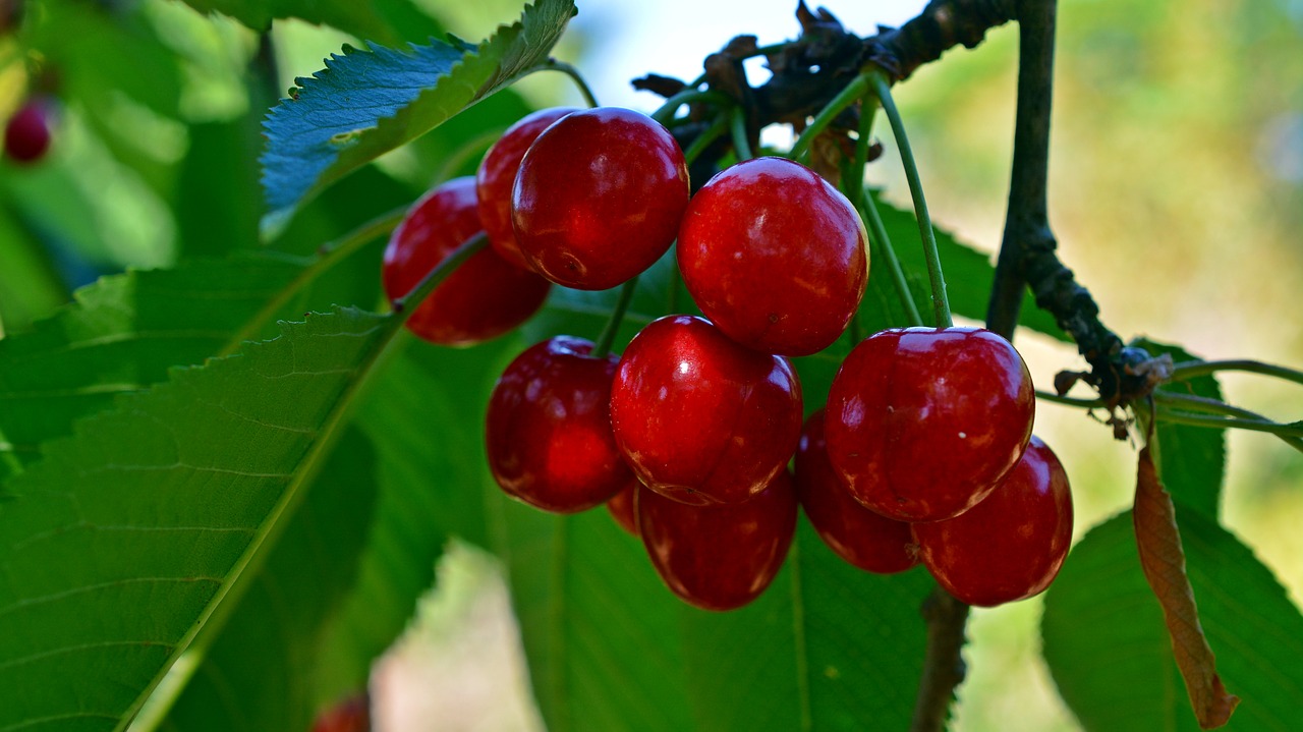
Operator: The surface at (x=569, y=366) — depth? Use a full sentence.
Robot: The surface at (x=569, y=366) lies at roughly 18.9 centimetres from the camera.
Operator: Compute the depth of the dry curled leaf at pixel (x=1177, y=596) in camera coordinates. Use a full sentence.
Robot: Seen from the camera, the dry curled leaf at pixel (x=1177, y=596) lies at a depth of 17.4 centimetres.
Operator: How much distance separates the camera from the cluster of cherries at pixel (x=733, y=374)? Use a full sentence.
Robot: The estimated depth of the cluster of cherries at pixel (x=733, y=374) from the camera is 16.6 centimetres.
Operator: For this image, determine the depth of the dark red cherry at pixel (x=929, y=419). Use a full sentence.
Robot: The dark red cherry at pixel (x=929, y=419) appears at a camera distance of 15.9 centimetres.
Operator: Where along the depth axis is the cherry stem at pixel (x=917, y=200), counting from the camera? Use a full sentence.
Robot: Looking through the camera, the cherry stem at pixel (x=917, y=200) is about 17.3 centimetres away.
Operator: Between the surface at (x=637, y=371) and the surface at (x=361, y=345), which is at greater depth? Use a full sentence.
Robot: When the surface at (x=637, y=371) and the surface at (x=361, y=345) are compared by camera distance, the farther is the surface at (x=361, y=345).
